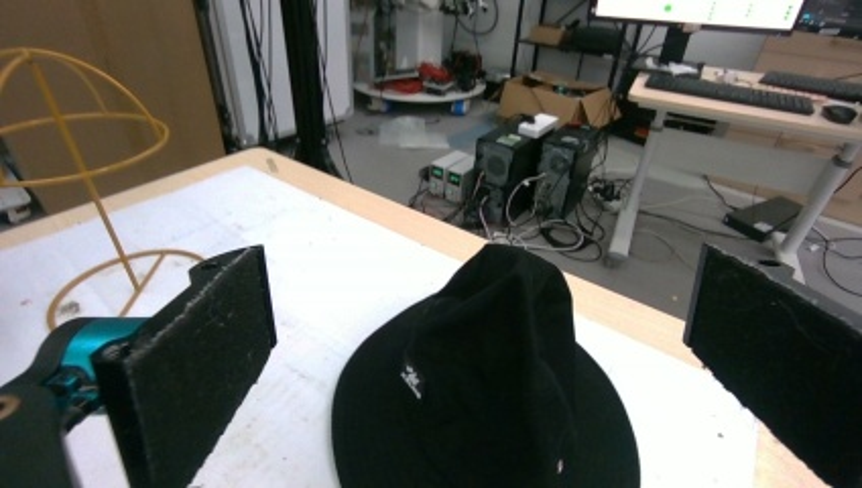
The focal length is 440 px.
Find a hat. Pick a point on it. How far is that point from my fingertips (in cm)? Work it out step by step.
Where the fingertips would meet: at (466, 268), depth ≈ 11.2 cm
Hat: at (488, 397), depth ≈ 29.1 cm
Forward = object depth - fingertip depth = 29.1 - 11.2 = 17.9 cm
Right of the fingertips ≈ 2.9 cm
Down from the fingertips ≈ 9.5 cm
Distance = √(forward² + right² + down²) = √(17.9² + 2.9² + 9.5²) = 20.5 cm
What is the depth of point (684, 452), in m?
0.363
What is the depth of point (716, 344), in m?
0.086
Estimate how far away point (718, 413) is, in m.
0.395
